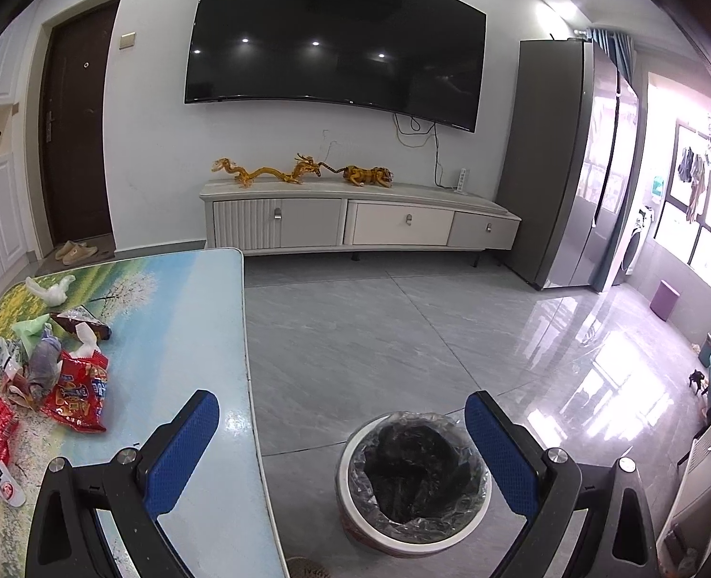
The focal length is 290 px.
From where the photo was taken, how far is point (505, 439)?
74mm

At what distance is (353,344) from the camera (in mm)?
998

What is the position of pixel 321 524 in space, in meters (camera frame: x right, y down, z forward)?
(-0.067, 0.494, 0.470)

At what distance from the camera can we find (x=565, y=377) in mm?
972

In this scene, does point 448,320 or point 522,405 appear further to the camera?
point 448,320

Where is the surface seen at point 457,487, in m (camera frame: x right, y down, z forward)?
(0.172, 0.320, 0.379)

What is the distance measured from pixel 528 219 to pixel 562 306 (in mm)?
594

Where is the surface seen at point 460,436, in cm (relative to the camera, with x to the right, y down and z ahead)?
(17.3, 23.4, 40.9)

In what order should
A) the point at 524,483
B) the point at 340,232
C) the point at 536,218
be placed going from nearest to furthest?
the point at 524,483, the point at 340,232, the point at 536,218

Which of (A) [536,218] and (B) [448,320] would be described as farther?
(A) [536,218]

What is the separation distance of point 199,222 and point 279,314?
2.404 ft

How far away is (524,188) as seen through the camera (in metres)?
1.62

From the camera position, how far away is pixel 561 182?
4.389 feet

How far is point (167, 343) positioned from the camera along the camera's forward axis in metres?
0.27

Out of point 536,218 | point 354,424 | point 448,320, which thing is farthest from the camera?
point 536,218

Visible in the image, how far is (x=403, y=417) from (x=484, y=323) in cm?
94.5

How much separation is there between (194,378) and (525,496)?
0.28m

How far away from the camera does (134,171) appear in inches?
42.14

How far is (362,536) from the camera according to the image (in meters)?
0.29

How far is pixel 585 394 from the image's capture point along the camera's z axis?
89.1cm

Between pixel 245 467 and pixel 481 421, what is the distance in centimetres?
17.6

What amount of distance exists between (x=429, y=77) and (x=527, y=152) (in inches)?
31.91

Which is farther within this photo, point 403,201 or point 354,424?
point 403,201
